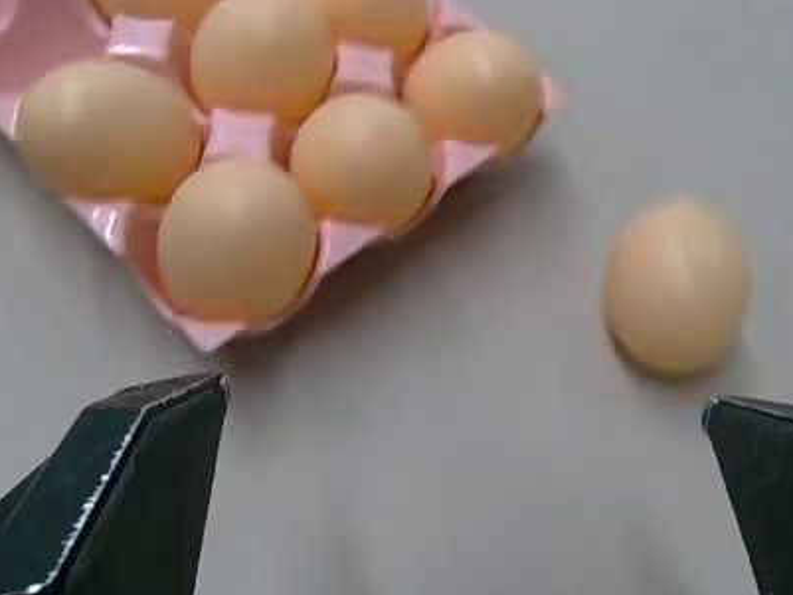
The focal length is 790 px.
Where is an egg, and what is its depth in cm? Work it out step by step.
Location: (677, 273)
Edges: (656, 371), (698, 203)
Size in the image = √((698 - 656)² + (371 - 203)²) = 173 px
Actual size ≈ 4.8 cm
Distance = focal length × actual size / size in the image = 790 × 4.8 / 173 = 21.9 cm
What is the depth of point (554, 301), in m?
0.23
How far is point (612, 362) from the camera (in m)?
0.22
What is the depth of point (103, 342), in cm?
21.2
